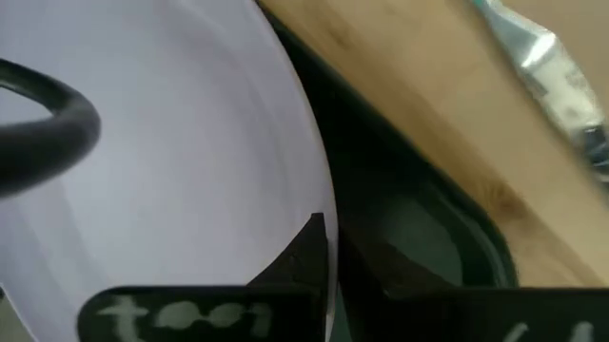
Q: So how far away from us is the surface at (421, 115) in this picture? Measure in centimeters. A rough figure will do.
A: The depth is 16 centimeters.
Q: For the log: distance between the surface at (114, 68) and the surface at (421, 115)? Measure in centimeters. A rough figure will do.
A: approx 16 centimeters
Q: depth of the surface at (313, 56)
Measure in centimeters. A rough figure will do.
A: Looks like 16 centimeters.
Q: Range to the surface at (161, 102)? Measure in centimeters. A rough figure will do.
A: Depth: 15 centimeters.
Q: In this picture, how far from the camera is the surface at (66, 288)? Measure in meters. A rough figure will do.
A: Estimated at 0.20 meters.
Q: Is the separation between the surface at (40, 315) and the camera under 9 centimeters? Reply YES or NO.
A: NO
